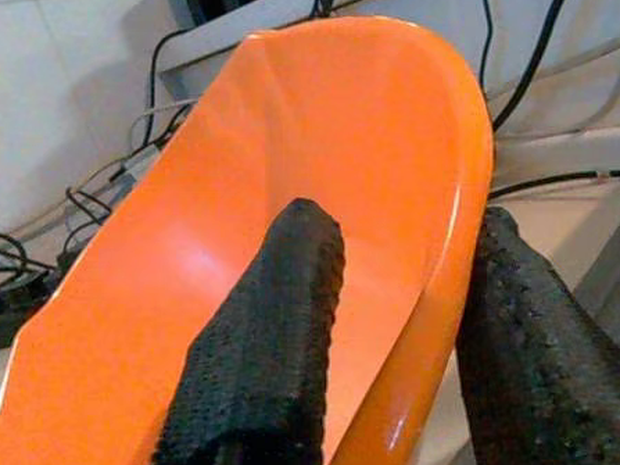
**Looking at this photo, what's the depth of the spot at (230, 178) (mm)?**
About 236 mm

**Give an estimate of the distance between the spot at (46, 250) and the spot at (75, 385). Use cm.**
About 52.8 cm

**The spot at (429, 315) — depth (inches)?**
About 3.0 in

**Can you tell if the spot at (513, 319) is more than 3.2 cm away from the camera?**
Yes

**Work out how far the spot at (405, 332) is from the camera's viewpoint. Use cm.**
About 7.7 cm

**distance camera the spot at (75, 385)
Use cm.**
About 22.8 cm

